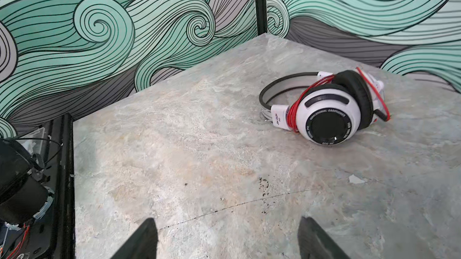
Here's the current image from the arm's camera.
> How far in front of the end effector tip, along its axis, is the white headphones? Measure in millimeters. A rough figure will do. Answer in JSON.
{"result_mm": 220}
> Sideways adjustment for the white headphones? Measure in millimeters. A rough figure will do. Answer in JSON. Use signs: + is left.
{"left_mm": -174}
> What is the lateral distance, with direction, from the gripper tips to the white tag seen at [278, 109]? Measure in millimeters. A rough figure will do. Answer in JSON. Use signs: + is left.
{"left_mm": -99}
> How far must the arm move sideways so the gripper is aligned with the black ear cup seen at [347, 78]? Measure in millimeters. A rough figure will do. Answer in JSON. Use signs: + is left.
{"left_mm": -209}
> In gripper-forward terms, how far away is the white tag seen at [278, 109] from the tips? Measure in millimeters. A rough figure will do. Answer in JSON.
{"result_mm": 277}
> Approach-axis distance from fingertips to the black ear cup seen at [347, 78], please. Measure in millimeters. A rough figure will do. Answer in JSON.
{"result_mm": 273}
